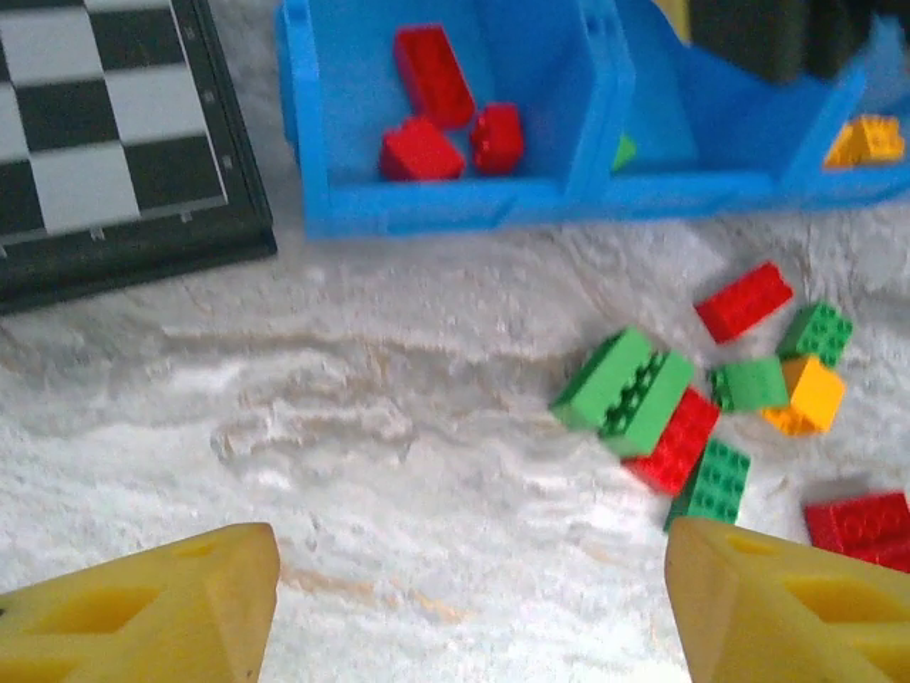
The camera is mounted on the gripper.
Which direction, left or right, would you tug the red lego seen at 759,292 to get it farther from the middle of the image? right
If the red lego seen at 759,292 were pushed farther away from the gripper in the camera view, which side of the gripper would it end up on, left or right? right
